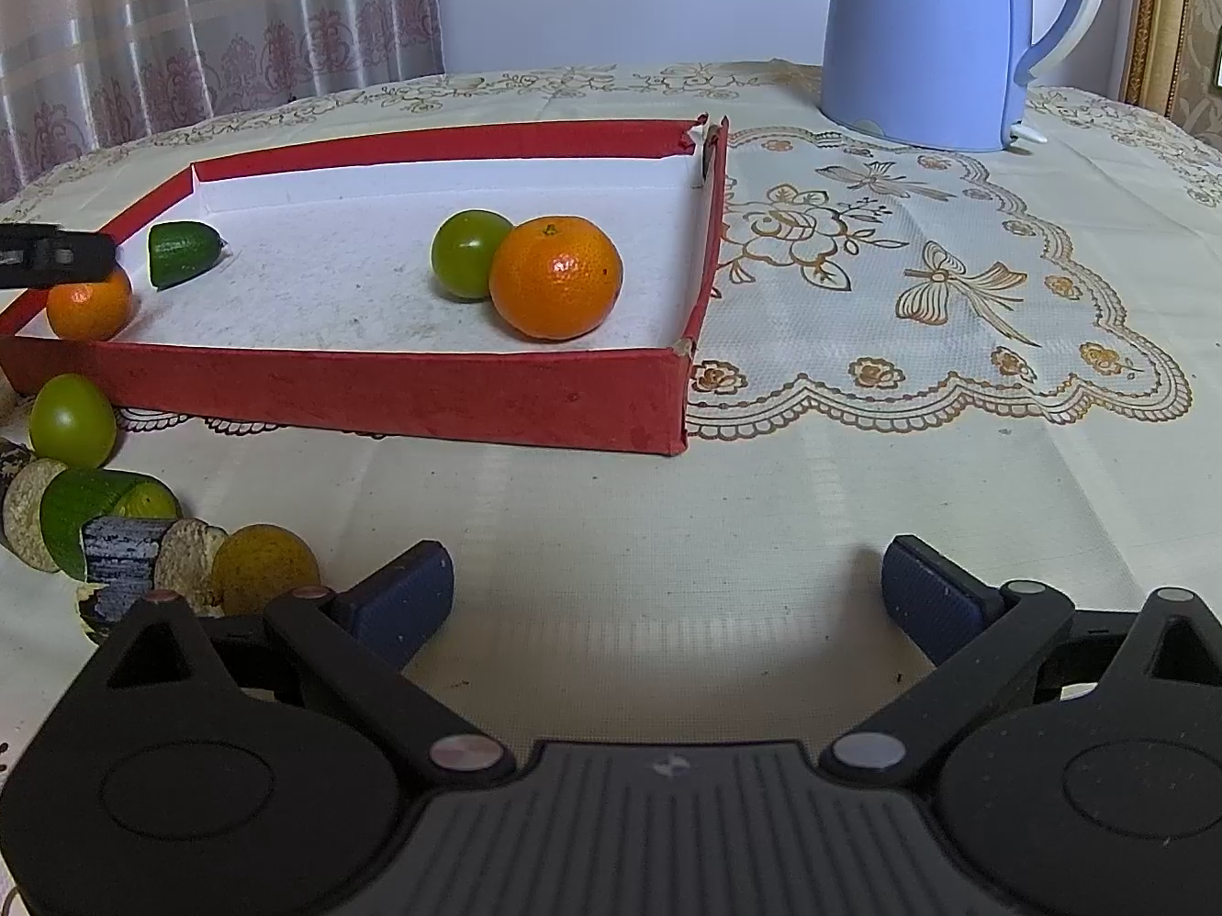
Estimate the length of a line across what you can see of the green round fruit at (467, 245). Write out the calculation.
Physical size: about 3.2 cm
Endpoints: (451, 294), (480, 210)
Apparent size = sqrt((480 - 451)^2 + (294 - 210)^2) = 89 px
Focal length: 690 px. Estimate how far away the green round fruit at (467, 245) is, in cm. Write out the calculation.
Distance from the camera = focal length * physical size / apparent size = 690 * 3.2 / 89 = 24.8 cm
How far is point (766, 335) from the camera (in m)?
0.234
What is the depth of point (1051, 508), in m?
0.166
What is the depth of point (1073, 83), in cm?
79.7
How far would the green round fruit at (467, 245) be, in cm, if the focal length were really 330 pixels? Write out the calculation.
Distance from the camera = focal length * physical size / apparent size = 330 * 3.2 / 89 = 11.9 cm
